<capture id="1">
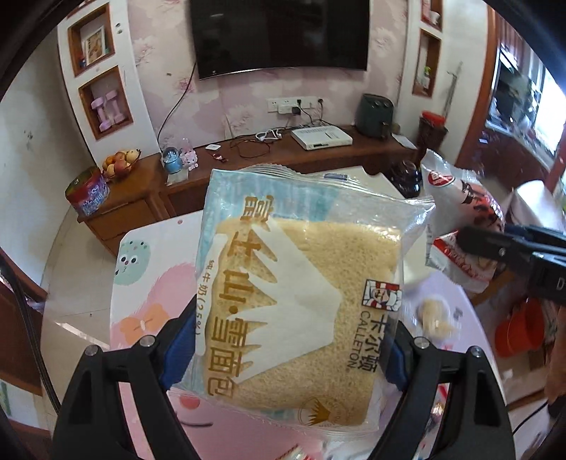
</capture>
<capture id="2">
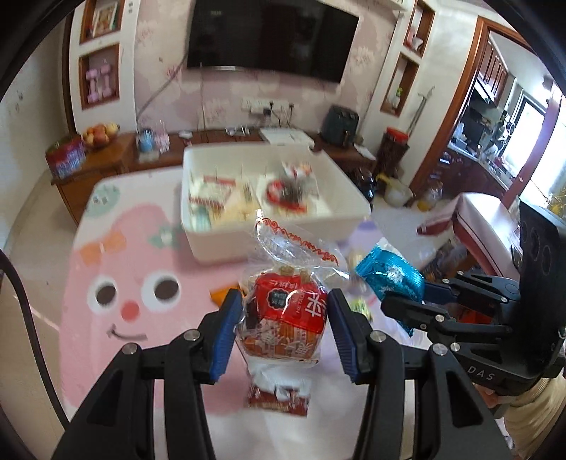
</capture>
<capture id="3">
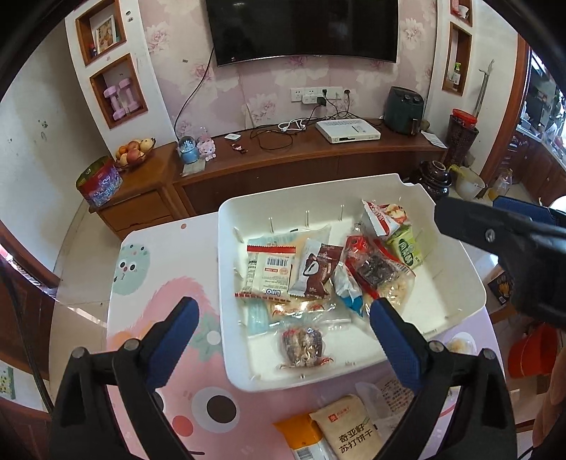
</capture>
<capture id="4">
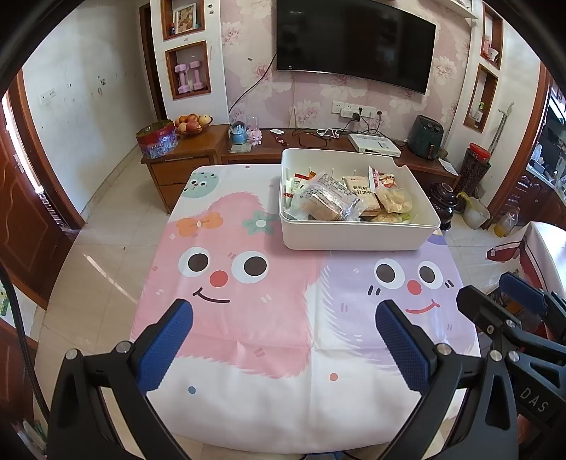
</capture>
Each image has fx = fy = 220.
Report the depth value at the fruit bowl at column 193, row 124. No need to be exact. 110 centimetres
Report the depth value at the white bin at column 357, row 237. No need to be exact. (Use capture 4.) 37 centimetres
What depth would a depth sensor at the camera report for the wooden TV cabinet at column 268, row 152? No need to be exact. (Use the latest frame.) 123 centimetres
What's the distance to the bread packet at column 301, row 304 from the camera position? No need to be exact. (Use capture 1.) 8 centimetres
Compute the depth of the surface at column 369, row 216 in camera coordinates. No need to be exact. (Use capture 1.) 9 centimetres
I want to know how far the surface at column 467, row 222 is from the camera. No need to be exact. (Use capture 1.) 11 centimetres
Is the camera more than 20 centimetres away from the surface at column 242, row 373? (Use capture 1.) nope
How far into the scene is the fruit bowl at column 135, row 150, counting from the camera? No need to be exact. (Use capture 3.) 86 centimetres
